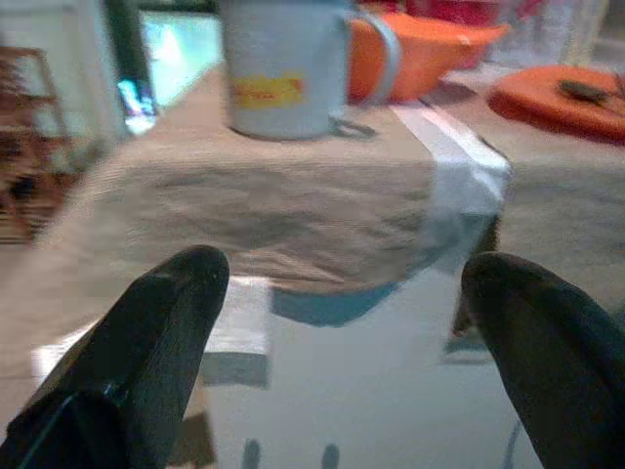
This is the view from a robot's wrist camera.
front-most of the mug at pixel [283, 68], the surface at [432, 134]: the mug at pixel [283, 68]
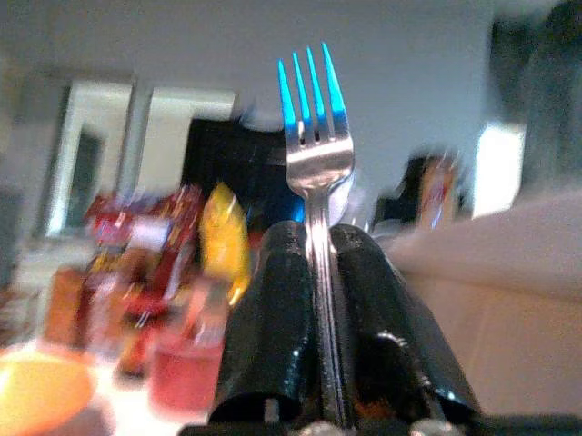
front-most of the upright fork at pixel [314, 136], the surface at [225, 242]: the upright fork at pixel [314, 136]
